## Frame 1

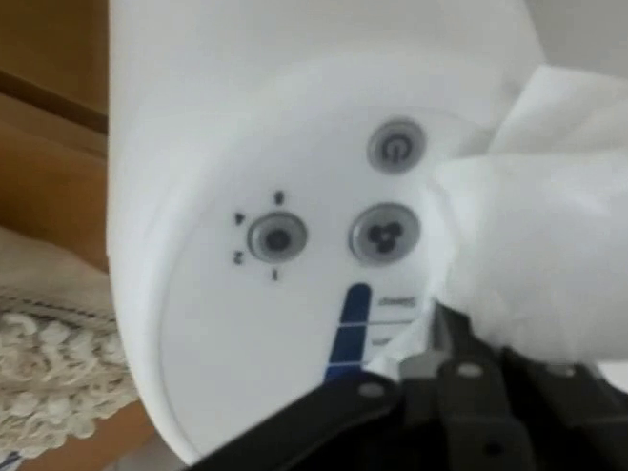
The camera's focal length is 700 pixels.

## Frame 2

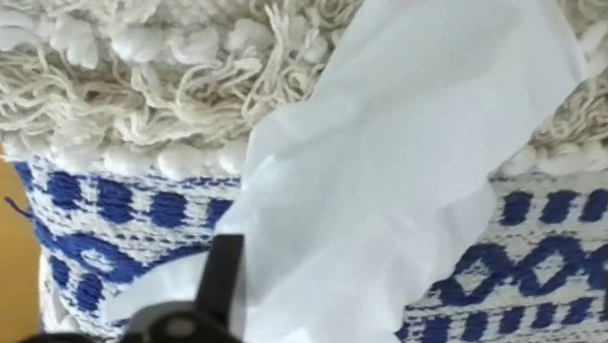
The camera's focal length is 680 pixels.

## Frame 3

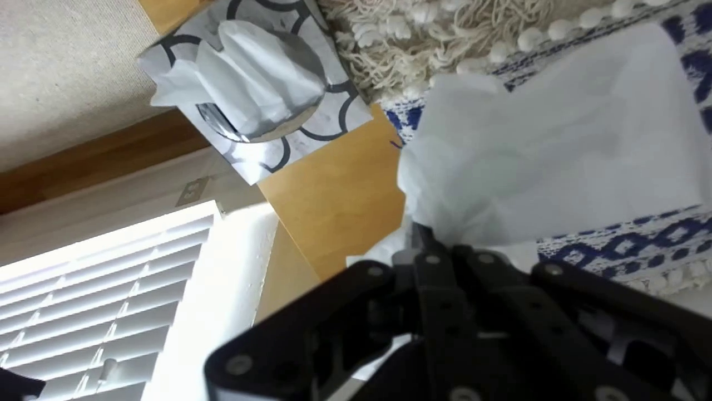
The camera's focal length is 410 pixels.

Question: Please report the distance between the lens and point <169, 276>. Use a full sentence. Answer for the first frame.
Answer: Seen from the camera, point <169, 276> lies at a depth of 16.2 centimetres.

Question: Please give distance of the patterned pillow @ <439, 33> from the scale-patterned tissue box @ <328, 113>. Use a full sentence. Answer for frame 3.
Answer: The 3D distance between the patterned pillow @ <439, 33> and the scale-patterned tissue box @ <328, 113> comes to 8.8 centimetres.

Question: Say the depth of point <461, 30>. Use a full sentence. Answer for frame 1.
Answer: The image puts point <461, 30> at a depth of 15.2 centimetres.

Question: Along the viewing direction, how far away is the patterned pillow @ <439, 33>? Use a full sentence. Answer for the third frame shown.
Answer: The camera depth at the patterned pillow @ <439, 33> is 25.8 centimetres.

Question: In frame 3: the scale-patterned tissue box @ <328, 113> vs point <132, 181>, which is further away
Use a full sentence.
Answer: Of the two, the scale-patterned tissue box @ <328, 113> and point <132, 181>, the farther is point <132, 181>.

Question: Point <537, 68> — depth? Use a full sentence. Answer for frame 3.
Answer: Looking through the camera, point <537, 68> is about 26.7 centimetres away.

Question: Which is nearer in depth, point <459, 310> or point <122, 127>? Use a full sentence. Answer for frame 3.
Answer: Of point <459, 310> and point <122, 127>, the lower depth value goes to point <459, 310>.

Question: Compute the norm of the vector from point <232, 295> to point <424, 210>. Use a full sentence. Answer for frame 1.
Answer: The estimated distance from point <424, 210> to point <232, 295> is 4.9 centimetres.

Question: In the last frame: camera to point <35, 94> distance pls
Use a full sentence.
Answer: The camera depth at point <35, 94> is 117.6 centimetres.

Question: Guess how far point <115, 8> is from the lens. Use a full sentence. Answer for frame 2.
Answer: The camera depth at point <115, 8> is 21.3 centimetres.

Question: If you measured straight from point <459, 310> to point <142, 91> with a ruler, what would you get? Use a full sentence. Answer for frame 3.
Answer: Going straight from point <459, 310> to point <142, 91> covers 132.0 centimetres.

